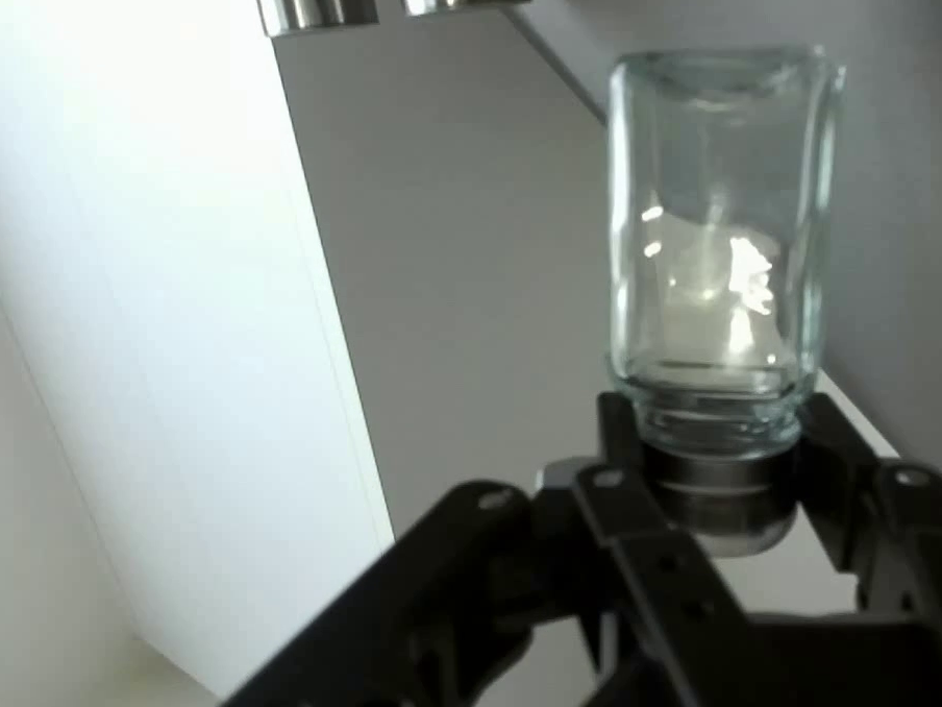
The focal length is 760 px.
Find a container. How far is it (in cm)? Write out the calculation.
Position in the image: (726, 222)
Opposite edges: (609, 294), (821, 304)
Size in pixels = √((821 − 609)² + (304 − 294)²) = 212 px
Actual size ≈ 4.1 cm
Distance = focal length × actual size / size in pixels = 760 × 4.1 / 212 = 14.7 cm
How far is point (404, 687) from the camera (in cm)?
8.4
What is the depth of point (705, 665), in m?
0.08
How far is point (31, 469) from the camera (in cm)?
88.2
